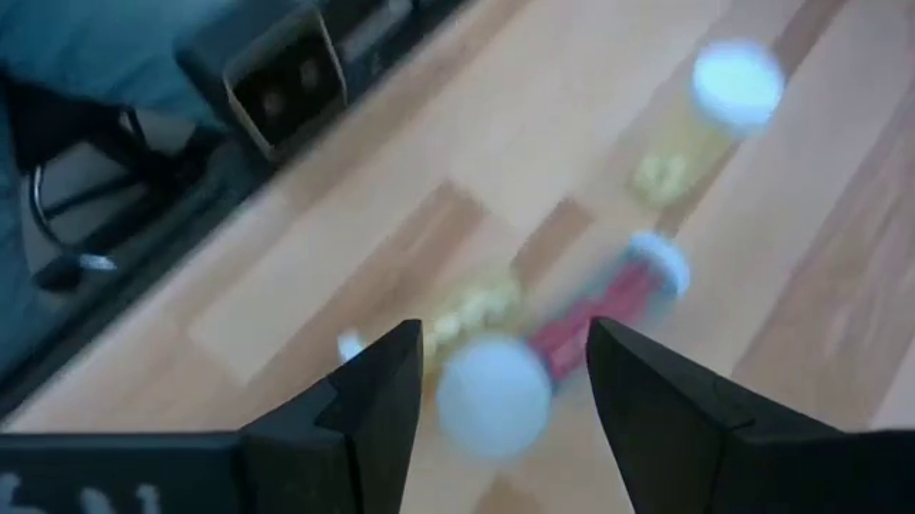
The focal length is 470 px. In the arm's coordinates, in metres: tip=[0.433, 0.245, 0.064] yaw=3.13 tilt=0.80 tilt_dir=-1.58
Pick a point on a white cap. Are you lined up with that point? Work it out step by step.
White cap: at (738, 76)
Spot straight below the gripper: (508, 339)
Offset right in the picture ≈ 0.070 m
Offset up in the picture ≈ 0.077 m
Picture right, in the arm's axes = (cos(yaw), sin(yaw)) = (cos(3.13), sin(3.13)) = (-1.000, 0.012)
Picture up, in the arm's axes = (-sin(yaw), cos(yaw)) = (-0.012, -1.000)
Move = offset right × picture right + offset up × picture up = 0.070 × (-1.000, 0.012) + 0.077 × (-0.012, -1.000) = (-0.071, -0.076) m
Target = tip + move = (0.433, 0.245) + (-0.071, -0.076) = (0.362, 0.169) m
Length of the move = √((-0.071)² + (-0.076)²) = 0.104 m
Lined up (within 0.02 m)? 0.104 ≥ 0.02, so no
